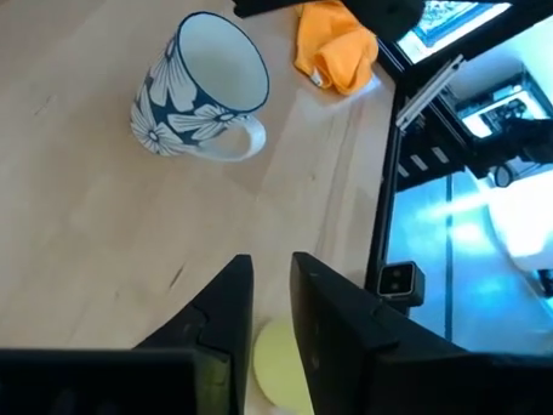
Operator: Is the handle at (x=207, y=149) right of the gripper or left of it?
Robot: Left for the handle at (x=207, y=149).
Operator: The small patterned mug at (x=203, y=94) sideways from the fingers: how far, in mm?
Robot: Just about 27 mm to the left.
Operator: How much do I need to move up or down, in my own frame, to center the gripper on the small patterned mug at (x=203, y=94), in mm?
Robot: Nudge it 32 mm up.
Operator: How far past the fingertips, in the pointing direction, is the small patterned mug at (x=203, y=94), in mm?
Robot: Close to 182 mm.
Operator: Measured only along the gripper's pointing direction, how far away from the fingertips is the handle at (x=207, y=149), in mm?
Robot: 243 mm more.
